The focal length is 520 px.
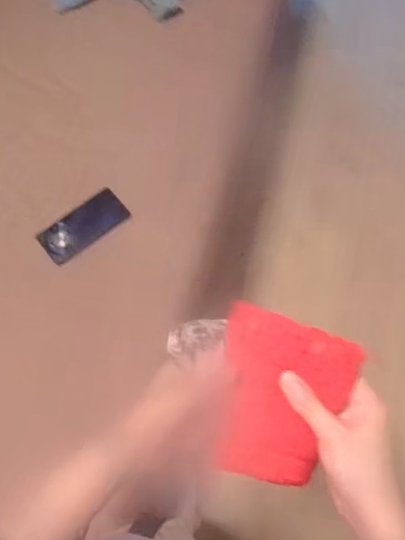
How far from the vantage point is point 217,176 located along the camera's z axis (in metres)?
1.00

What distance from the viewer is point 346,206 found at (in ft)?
4.91

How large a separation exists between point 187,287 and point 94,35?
56.2 cm

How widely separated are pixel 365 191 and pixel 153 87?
70.2cm

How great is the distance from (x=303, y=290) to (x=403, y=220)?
0.32m

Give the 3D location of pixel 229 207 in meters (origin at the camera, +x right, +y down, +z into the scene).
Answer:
(0.048, -0.118, 1.009)

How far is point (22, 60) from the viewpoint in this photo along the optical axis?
1.07 meters

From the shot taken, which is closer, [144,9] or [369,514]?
[369,514]

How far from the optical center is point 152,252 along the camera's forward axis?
965 mm

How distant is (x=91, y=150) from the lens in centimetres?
101.7

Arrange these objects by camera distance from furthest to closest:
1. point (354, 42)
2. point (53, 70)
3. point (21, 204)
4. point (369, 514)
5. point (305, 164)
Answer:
point (354, 42) → point (305, 164) → point (53, 70) → point (21, 204) → point (369, 514)

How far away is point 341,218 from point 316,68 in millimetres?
532

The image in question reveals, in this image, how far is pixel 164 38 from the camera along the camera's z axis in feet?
3.57

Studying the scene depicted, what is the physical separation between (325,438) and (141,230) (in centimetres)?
64.0

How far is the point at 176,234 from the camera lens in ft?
3.17

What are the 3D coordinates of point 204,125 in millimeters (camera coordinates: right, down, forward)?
(0, -278, 1030)

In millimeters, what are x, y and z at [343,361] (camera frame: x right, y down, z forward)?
(103, 68, 395)

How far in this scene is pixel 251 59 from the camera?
1064mm

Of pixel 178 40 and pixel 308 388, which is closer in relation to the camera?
pixel 308 388

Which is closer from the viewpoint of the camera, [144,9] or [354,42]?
[144,9]

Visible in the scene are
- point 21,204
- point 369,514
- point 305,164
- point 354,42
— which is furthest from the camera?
point 354,42

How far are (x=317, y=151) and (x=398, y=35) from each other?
53.6cm

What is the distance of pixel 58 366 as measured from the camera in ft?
3.17
